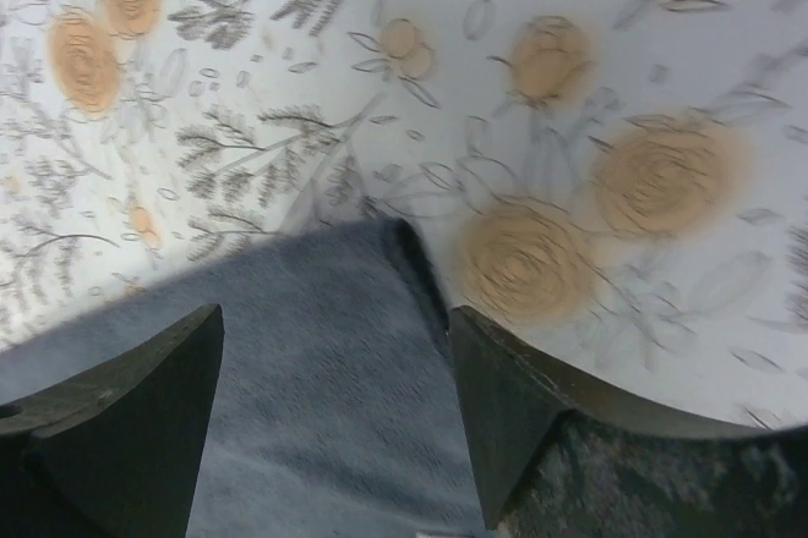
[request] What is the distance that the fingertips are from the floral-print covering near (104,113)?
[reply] 5.4 inches
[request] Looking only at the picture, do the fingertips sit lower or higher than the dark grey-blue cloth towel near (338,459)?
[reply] higher
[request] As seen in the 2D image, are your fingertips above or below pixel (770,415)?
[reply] above
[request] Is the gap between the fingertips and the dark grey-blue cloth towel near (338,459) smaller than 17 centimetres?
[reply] yes
